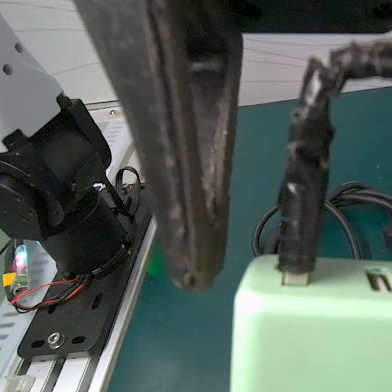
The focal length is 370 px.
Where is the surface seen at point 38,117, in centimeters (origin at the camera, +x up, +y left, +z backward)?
(4.8, 10.0, -30.9)

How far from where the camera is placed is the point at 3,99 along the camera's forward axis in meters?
0.293

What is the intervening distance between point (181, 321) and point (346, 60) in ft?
1.017

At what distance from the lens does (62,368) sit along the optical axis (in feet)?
1.163

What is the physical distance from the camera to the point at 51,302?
386mm

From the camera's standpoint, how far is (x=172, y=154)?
76 mm

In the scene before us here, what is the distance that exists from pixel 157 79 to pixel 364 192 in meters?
0.353

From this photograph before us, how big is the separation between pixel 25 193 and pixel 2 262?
194 millimetres

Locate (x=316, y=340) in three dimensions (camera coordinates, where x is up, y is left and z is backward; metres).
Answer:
(-0.026, -0.023, -0.067)

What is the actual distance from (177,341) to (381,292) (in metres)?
0.283

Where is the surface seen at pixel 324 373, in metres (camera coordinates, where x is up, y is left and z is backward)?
(-0.032, -0.024, -0.067)

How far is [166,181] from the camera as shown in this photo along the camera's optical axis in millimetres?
79

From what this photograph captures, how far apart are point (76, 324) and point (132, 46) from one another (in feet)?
1.096

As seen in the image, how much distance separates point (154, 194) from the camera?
0.082m

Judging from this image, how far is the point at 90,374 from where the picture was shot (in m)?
0.340

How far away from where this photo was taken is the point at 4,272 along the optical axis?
0.433 metres

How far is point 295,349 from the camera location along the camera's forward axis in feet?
0.224
